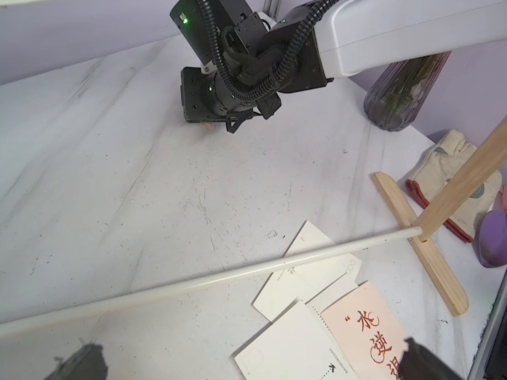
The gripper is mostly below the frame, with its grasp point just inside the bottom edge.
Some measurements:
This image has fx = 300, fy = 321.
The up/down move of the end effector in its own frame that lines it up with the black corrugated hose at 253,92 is 3.4 centimeters up.
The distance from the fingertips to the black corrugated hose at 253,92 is 25.5 centimeters.
